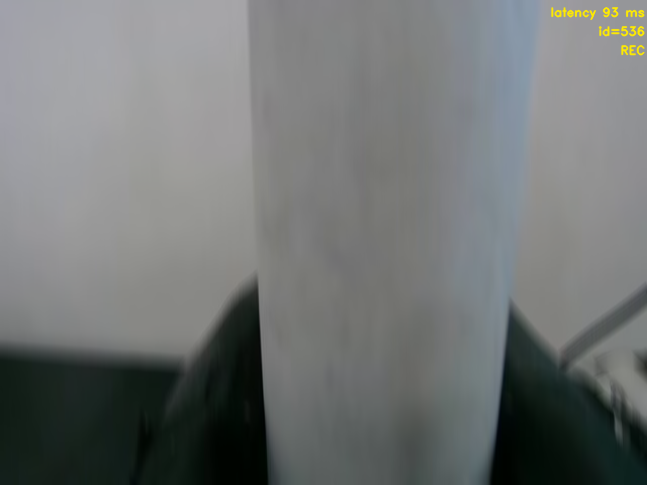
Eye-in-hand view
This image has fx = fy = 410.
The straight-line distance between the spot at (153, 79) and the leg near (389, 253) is 0.41 metres.
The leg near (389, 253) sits 0.06 metres from the camera.
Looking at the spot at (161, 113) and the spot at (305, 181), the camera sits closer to the spot at (305, 181).
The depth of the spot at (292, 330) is 0.06 metres.
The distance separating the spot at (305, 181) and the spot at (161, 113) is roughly 0.41 metres.
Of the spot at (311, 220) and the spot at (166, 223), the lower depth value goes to the spot at (311, 220).
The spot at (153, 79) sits 0.40 metres from the camera.
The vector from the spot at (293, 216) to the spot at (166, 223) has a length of 0.44 metres.
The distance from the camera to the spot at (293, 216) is 0.06 metres.
